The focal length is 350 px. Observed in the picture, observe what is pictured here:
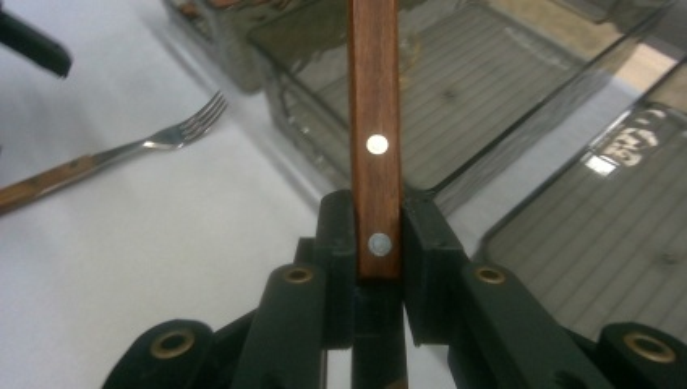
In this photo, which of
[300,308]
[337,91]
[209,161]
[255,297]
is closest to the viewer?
[300,308]

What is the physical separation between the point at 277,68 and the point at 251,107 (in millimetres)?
95

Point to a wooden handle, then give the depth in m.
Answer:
(373, 122), 0.086 m

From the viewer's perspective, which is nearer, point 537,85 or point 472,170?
point 472,170

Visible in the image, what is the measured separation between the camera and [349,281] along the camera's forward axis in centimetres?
7.2

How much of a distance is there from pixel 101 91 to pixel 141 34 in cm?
7.7

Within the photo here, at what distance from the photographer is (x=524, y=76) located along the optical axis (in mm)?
301

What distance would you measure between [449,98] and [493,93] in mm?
38

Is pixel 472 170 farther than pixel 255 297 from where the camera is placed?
No

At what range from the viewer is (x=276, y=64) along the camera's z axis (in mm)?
202

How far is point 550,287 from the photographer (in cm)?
21.1

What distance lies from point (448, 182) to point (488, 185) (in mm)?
104

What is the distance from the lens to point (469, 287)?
6.4 cm

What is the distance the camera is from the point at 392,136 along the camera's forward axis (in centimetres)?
8.7

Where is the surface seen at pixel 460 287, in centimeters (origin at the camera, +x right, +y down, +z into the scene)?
(2.3, 1.8, 6.8)

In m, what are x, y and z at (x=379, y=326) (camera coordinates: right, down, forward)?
(0.009, 0.031, 0.083)

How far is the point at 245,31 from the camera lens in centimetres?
24.7

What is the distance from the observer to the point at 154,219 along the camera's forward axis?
237mm
